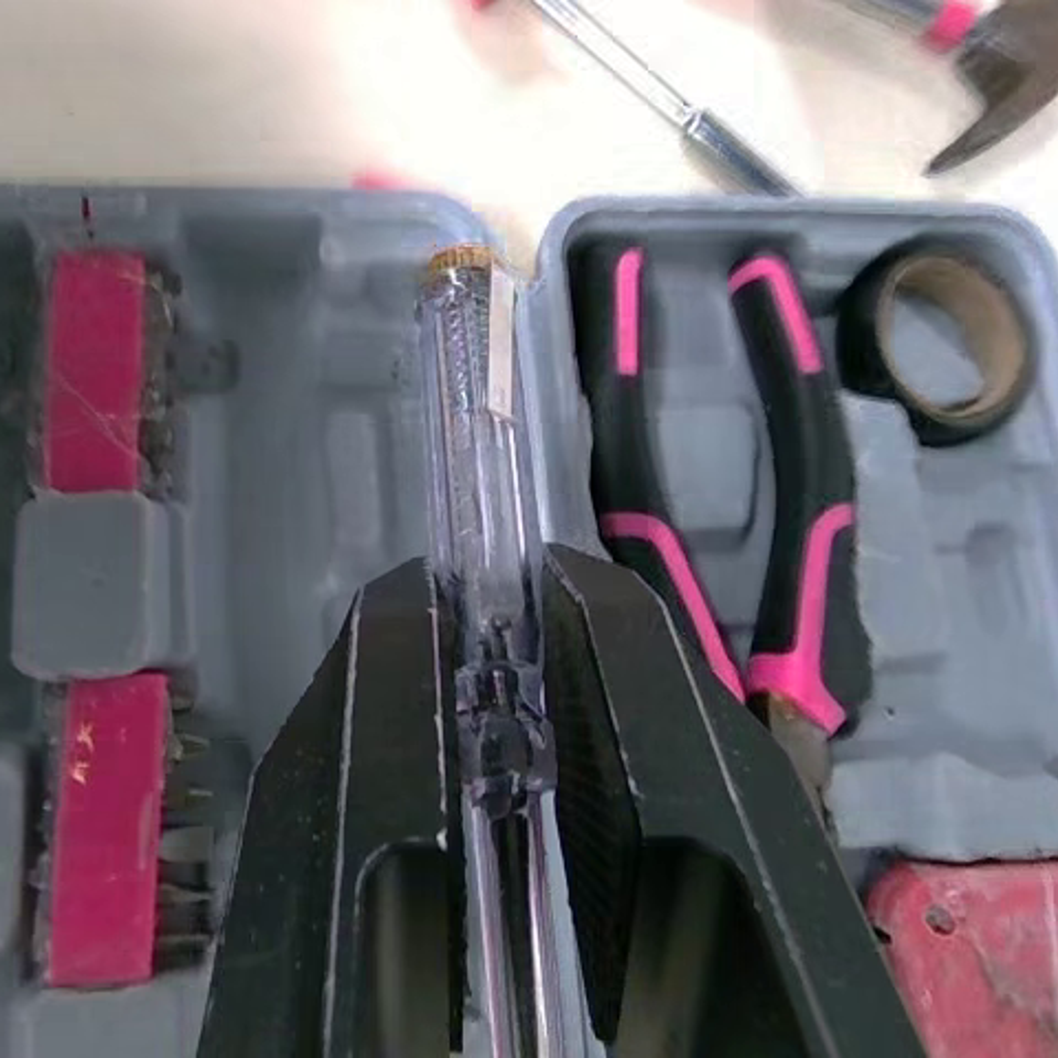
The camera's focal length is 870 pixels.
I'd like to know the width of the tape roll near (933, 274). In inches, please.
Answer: I'd say 1.7 in.
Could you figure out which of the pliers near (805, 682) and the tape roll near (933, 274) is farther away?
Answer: That's the tape roll.
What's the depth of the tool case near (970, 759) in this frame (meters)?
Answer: It's roughly 0.165 m from the lens.
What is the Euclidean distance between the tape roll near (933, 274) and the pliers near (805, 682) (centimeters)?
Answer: About 9.6 cm, straight-line.
